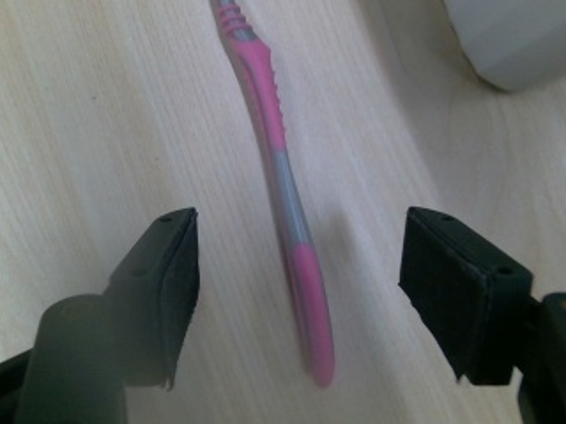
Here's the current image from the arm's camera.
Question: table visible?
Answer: Yep

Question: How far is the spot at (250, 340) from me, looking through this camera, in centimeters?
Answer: 13.5 centimetres

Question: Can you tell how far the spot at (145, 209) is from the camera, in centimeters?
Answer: 13.1 centimetres

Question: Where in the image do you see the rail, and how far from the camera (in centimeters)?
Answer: Not in view

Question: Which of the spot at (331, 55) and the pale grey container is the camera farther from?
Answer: The spot at (331, 55)

